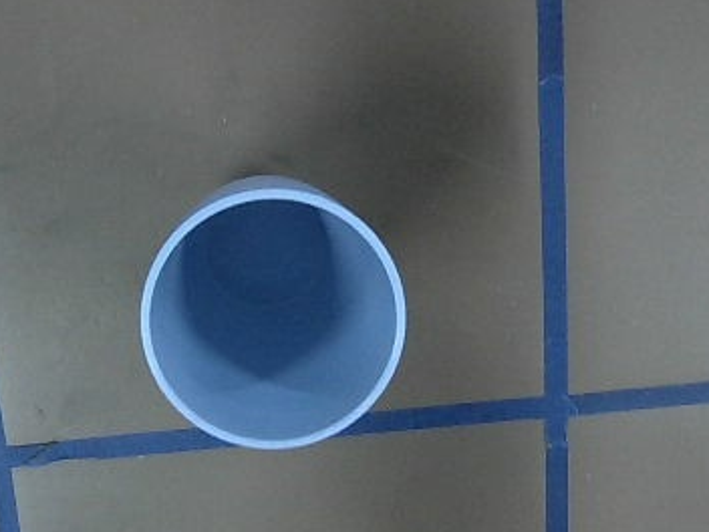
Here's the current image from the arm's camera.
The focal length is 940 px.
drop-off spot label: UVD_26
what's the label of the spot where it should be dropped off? The drop-off spot is labelled UVD_26.
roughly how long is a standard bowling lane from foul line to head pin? about 60 feet (18.3 m)
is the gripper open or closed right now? can't tell, gripper not in view
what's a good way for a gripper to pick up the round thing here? pinch the rim gently from above
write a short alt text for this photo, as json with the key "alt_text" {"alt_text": "top-down view of an empty blue cup on a grey surface marked with blue tape lines"}
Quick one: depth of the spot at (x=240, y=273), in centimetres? 37.5 centimeters
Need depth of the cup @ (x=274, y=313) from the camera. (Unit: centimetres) 37.8 centimeters
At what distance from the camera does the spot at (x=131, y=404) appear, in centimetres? 38.5 centimeters
